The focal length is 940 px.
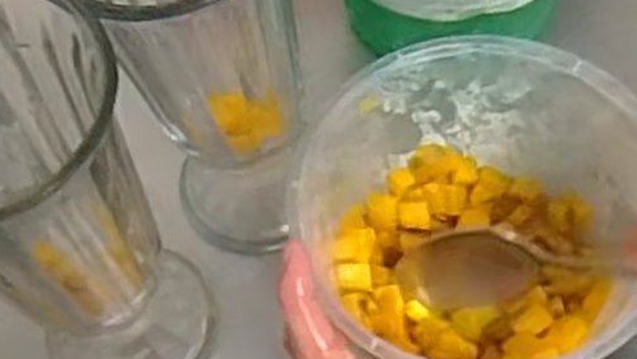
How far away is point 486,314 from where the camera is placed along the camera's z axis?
40.3 cm

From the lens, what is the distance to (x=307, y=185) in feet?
1.217

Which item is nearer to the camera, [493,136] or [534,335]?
[534,335]

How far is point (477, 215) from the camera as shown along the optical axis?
0.428 metres

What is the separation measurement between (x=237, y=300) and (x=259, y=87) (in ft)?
0.335

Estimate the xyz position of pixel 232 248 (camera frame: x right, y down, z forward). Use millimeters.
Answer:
(-41, 33, 445)

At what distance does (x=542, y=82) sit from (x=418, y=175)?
73mm

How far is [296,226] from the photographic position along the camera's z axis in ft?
1.141

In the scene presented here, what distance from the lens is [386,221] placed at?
426 millimetres

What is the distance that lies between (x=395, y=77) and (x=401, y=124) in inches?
1.05

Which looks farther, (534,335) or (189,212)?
(189,212)

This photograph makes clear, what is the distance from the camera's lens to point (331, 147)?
1.268 ft

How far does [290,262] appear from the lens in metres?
0.337

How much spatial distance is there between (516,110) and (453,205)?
0.051m

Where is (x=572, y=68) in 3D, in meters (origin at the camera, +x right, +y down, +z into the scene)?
(0.103, -0.045, 0.382)

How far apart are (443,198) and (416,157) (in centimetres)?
2.3

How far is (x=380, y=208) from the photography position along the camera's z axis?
1.397ft

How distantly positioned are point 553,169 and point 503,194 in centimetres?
2.5

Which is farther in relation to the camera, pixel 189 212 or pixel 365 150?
pixel 189 212

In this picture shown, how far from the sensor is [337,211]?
405 mm

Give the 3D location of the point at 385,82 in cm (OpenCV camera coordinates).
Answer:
(2.8, -4.0, 39.4)
